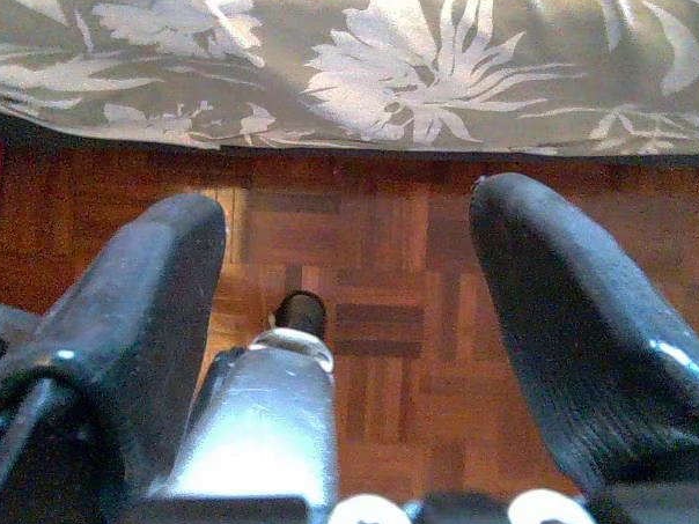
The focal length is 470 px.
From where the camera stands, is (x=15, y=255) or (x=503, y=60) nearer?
(x=503, y=60)

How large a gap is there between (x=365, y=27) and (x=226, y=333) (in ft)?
1.643

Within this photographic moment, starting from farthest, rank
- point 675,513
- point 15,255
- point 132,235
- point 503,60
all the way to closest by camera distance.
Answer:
1. point 15,255
2. point 503,60
3. point 132,235
4. point 675,513

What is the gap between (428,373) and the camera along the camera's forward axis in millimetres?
689

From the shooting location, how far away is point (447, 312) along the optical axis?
68.1 centimetres

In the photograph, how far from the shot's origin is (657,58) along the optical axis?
0.993 feet

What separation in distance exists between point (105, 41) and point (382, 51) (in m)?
0.184

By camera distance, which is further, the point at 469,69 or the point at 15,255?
the point at 15,255

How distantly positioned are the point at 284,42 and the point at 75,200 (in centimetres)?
50.4

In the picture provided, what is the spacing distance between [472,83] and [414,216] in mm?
332

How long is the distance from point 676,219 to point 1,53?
32.32 inches

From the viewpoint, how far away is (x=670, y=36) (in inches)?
11.25

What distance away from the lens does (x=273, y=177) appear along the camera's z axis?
0.656 meters

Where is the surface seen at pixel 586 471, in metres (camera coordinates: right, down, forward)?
(0.033, 0.030, 0.065)

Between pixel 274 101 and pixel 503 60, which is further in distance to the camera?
pixel 274 101

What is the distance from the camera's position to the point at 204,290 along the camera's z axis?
8.4cm

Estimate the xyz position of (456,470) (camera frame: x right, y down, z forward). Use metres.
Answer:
(0.162, 0.317, 0.702)

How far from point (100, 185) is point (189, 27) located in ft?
1.485

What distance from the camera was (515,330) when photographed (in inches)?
3.20

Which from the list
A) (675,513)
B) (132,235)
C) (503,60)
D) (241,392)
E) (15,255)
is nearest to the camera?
(675,513)

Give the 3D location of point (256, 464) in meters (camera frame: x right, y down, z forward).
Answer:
(-0.031, 0.067, 0.152)

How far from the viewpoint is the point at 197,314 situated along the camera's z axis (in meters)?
0.079

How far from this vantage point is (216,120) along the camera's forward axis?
426 millimetres
